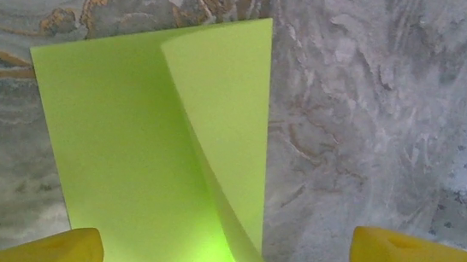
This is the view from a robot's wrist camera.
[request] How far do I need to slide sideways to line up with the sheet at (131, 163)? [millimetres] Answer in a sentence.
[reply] Measured left/right from the fingertips, the sheet at (131, 163) sits 32 mm to the left.
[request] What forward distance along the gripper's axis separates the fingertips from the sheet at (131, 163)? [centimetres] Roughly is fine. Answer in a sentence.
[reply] Ignoring sideways offset, the sheet at (131, 163) is ahead of the fingertips along the tool axis by 3 cm.
